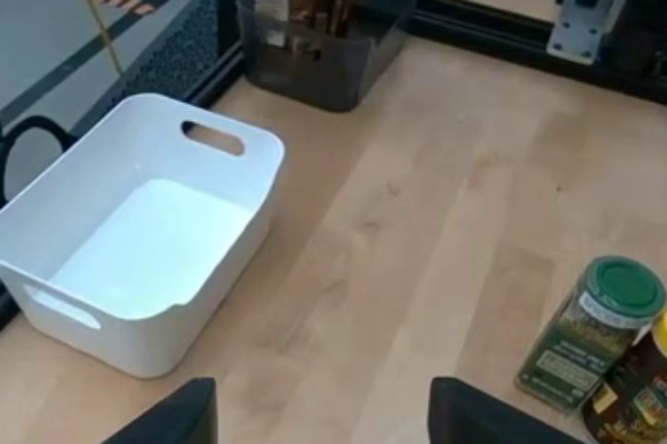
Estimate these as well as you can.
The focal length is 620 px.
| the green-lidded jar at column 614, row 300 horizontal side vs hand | Right. |
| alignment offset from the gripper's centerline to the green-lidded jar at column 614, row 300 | Right 184 mm, down 56 mm. |
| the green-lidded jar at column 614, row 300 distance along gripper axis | 224 mm. |
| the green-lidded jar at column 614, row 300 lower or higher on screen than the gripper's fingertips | Higher. |
